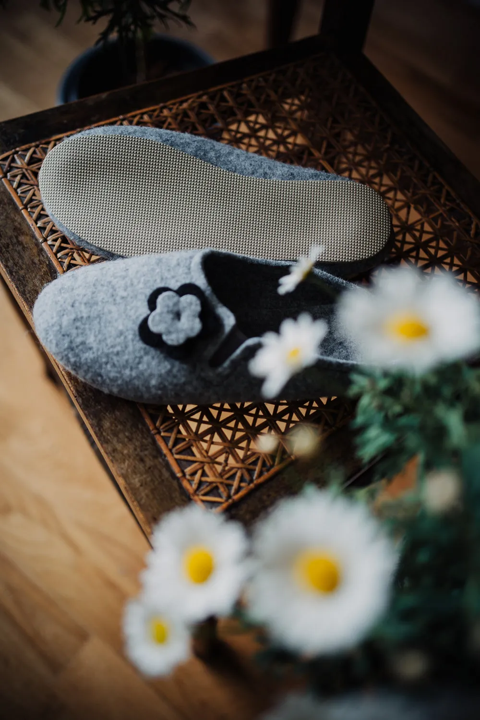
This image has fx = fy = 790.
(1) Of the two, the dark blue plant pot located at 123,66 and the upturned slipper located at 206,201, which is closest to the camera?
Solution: upturned slipper
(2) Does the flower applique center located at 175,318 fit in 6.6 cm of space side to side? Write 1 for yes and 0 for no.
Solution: 1
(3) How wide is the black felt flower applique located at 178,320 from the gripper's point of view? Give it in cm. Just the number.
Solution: 4.9
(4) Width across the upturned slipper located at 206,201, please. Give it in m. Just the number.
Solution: 0.080
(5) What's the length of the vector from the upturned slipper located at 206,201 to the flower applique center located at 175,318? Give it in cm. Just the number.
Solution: 12.7
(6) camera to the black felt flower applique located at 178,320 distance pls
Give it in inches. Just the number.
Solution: 20.2
